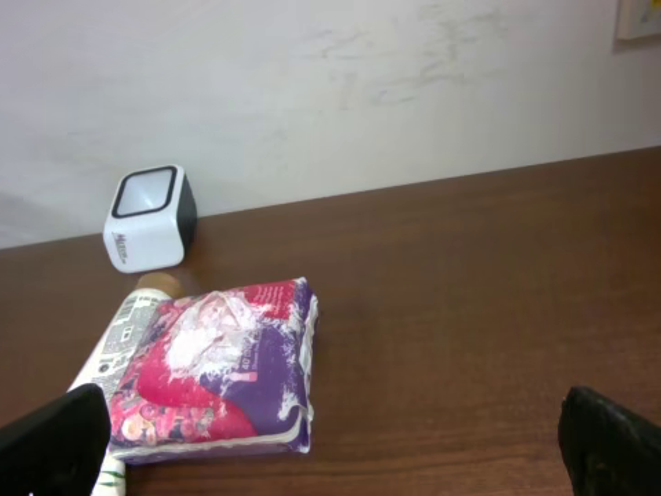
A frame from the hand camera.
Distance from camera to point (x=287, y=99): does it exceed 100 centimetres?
No.
